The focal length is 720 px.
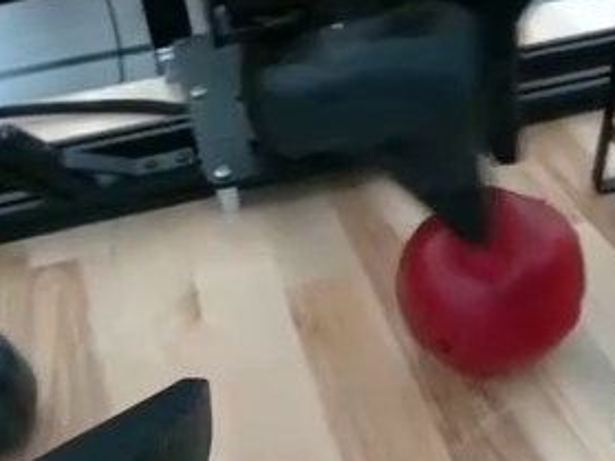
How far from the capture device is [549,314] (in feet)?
0.944

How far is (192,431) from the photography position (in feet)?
0.311

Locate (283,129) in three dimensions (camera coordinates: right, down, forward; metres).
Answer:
(-0.006, -0.025, 0.187)

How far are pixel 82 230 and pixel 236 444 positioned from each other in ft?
0.632

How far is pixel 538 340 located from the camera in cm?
29.1

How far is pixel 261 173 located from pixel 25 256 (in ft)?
0.471

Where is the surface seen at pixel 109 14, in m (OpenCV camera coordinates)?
(-0.203, -0.221, 0.772)

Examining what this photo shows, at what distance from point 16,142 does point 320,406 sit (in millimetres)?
229

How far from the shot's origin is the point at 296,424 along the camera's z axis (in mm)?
306

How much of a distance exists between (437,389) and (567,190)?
16.8cm

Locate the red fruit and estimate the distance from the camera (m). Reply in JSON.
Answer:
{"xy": [492, 283], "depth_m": 0.279}

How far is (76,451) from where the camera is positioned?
79 mm

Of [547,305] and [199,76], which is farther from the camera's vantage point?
[199,76]

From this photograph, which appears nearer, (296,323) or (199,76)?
(296,323)

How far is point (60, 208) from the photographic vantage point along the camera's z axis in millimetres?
431

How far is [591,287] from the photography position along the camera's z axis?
35.0 centimetres

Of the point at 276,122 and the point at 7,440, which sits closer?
the point at 276,122

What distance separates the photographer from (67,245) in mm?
426
